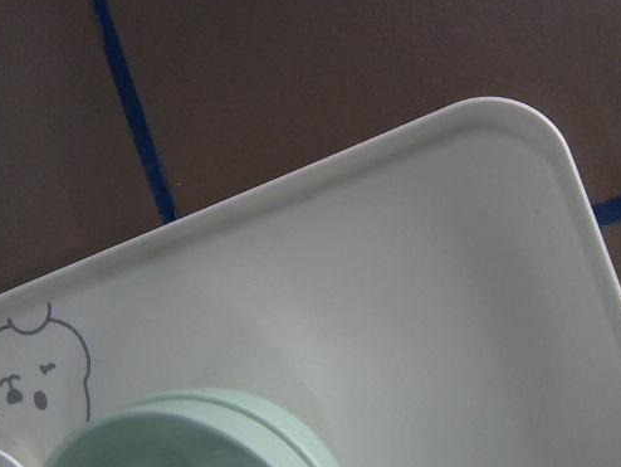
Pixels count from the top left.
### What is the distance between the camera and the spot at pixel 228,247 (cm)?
Depth: 27.8 cm.

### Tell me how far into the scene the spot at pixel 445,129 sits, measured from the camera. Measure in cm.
Approximately 24.6 cm.

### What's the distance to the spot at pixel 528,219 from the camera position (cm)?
I'd estimate 23.8 cm.

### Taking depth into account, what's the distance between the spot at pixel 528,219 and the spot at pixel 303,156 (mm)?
Just about 102 mm.

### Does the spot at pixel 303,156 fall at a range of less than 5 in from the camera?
No.

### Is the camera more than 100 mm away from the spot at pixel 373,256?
Yes.

